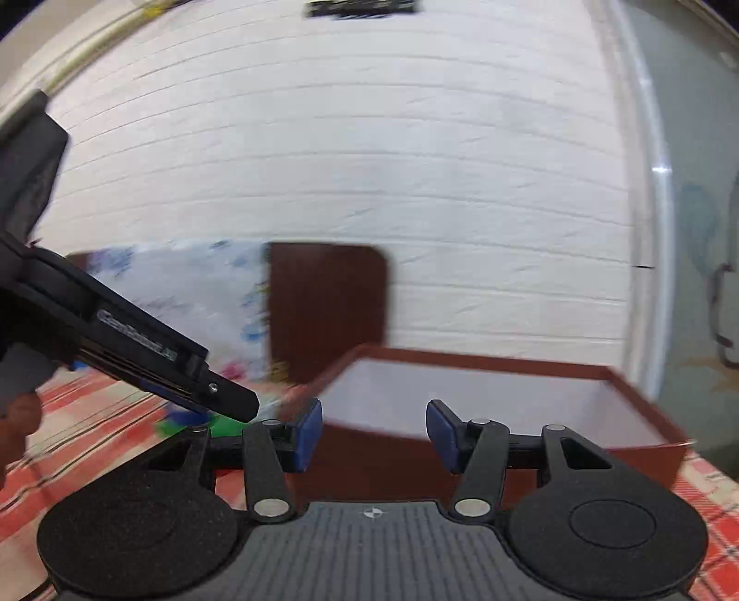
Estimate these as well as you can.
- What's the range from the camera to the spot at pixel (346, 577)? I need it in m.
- 0.040 m.
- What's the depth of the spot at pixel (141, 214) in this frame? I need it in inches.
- 22.1 in.
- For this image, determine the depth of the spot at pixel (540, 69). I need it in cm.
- 46.3 cm.
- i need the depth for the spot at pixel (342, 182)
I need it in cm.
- 52.7 cm.
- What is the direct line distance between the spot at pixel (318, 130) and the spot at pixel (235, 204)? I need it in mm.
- 195 mm.
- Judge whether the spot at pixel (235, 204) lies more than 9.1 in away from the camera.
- Yes.
